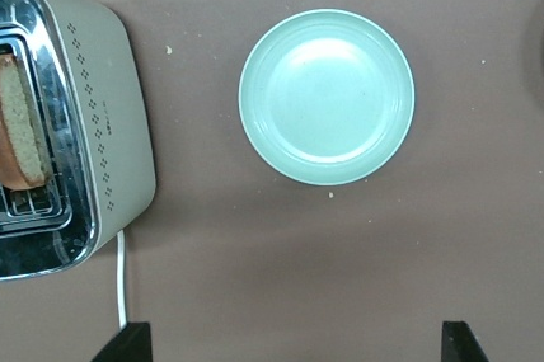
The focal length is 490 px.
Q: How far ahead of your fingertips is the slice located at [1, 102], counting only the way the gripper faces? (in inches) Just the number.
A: 7.7
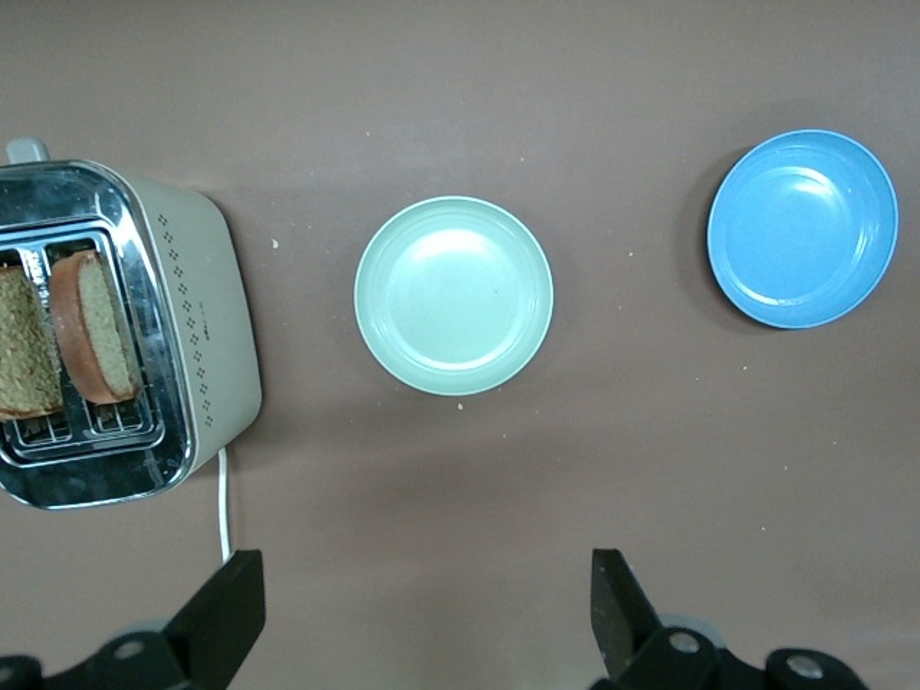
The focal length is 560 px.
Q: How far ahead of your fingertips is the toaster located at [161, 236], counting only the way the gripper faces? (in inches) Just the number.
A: 10.0
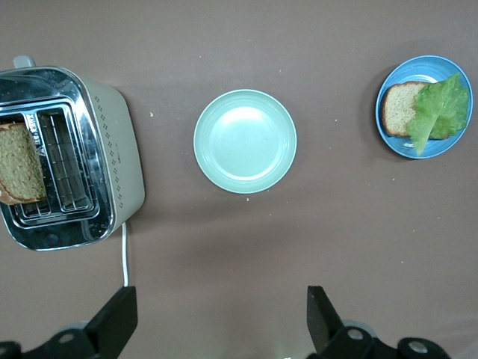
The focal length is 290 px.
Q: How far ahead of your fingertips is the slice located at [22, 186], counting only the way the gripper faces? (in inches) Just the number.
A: 8.6
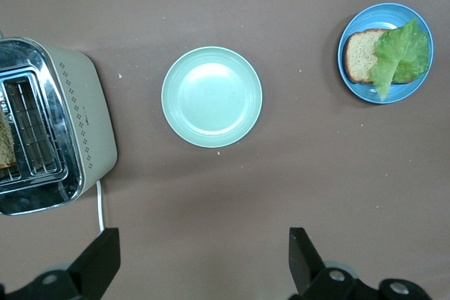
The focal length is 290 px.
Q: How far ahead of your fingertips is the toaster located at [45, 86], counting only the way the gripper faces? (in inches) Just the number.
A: 9.4
